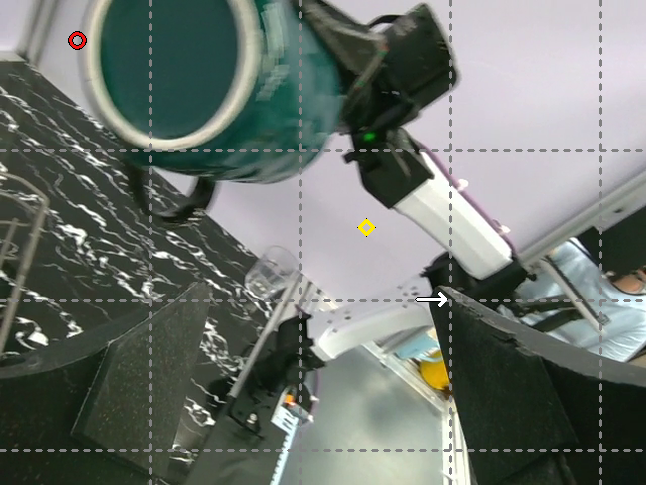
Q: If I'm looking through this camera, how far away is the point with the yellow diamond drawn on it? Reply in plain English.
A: Somewhere near 85.9 cm.
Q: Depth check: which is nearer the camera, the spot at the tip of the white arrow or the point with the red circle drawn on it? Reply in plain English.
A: The spot at the tip of the white arrow is closest.
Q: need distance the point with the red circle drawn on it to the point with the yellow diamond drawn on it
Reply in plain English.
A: Straight line: 70.6 cm.
